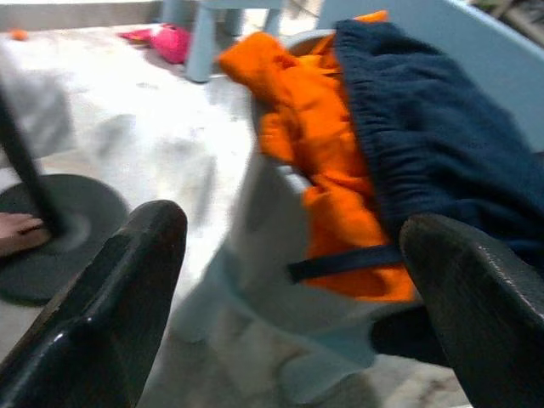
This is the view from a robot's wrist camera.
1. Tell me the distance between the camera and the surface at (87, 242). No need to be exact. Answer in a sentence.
The photo places the surface at (87, 242) at a depth of 75 centimeters.
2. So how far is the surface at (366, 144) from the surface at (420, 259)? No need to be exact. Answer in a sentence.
Taking depth into account, the surface at (366, 144) and the surface at (420, 259) are 17 centimeters apart.
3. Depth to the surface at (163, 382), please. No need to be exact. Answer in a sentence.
In this image, the depth of the surface at (163, 382) is roughly 66 centimeters.
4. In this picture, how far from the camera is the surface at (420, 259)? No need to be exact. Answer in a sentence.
Looking through the camera, the surface at (420, 259) is about 9 centimeters away.
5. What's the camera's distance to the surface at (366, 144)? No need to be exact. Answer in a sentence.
Along the camera's viewing axis, the surface at (366, 144) is 25 centimeters out.
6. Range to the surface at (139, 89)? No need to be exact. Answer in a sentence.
The surface at (139, 89) sits 104 centimeters from the camera.
